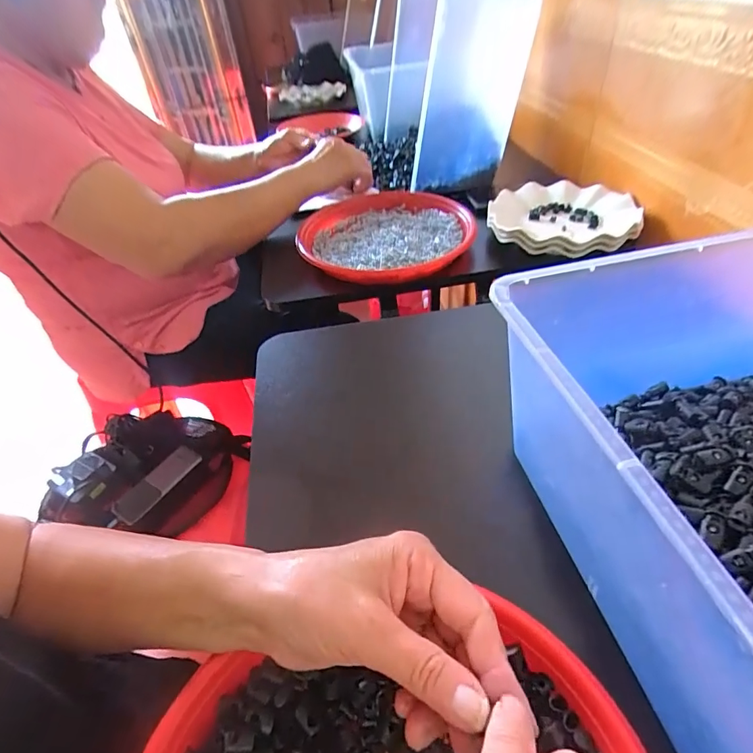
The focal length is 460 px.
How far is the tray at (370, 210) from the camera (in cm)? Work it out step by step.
Edge pixels: (294, 238), (475, 237)
Actual size ~ 25.5 cm
Size in the image = sqrt((475 - 294)**2 + (238 - 237)**2) = 181 px
Distance from the camera = focal length * actual size / size in the image = 460 * 25.5 / 181 = 64.8 cm
